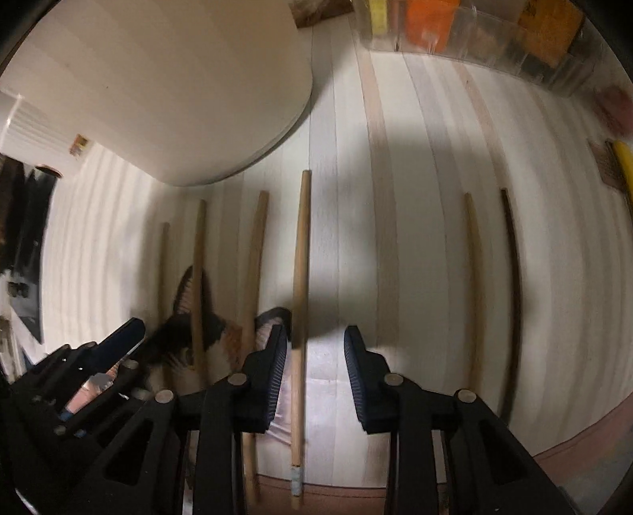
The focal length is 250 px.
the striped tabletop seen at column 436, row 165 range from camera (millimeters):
129
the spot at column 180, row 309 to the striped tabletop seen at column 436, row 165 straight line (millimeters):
190
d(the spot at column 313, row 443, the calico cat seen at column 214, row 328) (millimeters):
95
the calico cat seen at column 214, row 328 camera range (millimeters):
142
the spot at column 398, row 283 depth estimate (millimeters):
125
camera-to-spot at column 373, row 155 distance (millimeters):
138
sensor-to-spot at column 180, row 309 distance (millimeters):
147
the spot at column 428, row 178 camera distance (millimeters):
129
